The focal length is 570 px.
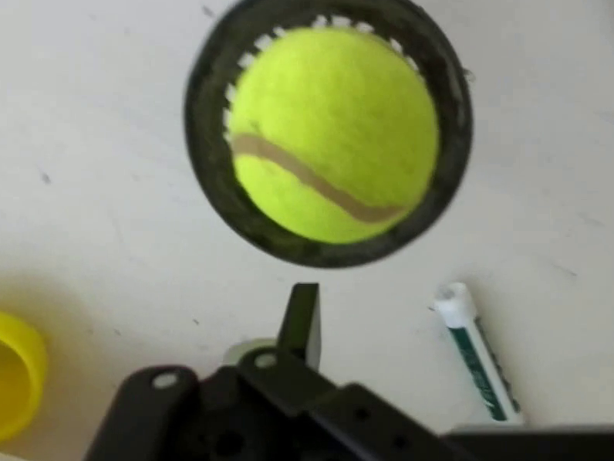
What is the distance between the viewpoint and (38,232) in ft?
0.925

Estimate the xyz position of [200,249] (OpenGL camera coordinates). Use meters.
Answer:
(-0.052, -0.009, -0.286)

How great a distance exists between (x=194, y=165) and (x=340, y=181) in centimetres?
6.0

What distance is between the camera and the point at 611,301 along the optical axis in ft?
0.988

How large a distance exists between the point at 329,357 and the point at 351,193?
17.1cm

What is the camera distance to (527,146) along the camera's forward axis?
0.275 m

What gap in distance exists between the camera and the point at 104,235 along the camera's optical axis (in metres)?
0.283

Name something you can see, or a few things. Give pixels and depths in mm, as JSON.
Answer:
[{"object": "green marker", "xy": [481, 361], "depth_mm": 304}, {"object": "tennis ball", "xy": [333, 132], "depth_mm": 147}]

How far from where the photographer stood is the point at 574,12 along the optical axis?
25.8 cm

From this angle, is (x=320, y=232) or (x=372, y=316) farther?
(x=372, y=316)

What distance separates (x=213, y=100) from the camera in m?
0.183

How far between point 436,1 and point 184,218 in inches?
6.17

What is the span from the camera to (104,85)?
265mm

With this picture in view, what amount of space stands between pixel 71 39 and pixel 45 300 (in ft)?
0.407

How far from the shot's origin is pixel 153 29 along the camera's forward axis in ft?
0.849

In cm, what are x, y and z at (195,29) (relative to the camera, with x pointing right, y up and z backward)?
(-4.9, 8.9, -25.8)

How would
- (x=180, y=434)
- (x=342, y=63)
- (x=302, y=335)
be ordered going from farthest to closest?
(x=342, y=63) → (x=302, y=335) → (x=180, y=434)

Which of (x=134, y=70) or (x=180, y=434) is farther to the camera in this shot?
(x=134, y=70)
